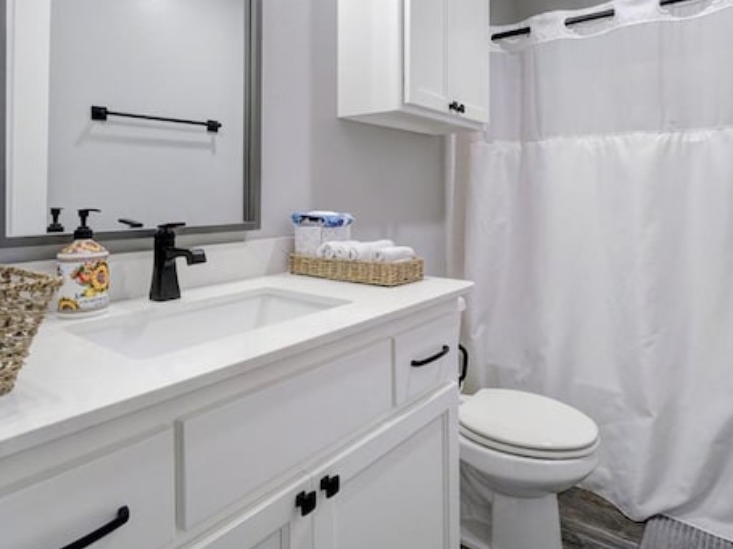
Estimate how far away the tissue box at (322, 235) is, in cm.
137.7
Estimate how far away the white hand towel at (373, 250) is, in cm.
126.3
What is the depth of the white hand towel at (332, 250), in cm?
131.1
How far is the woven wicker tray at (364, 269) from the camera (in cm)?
126.8
